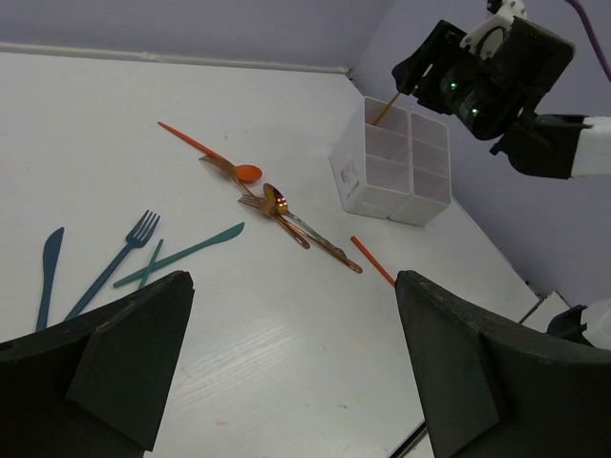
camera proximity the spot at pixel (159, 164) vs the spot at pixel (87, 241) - The spot at pixel (87, 241).
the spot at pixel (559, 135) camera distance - 37.9 centimeters.
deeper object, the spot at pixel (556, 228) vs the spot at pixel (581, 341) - The spot at pixel (556, 228).
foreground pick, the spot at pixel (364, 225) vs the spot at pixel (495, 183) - The spot at pixel (364, 225).
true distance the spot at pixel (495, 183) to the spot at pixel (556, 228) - 14.9 centimeters.
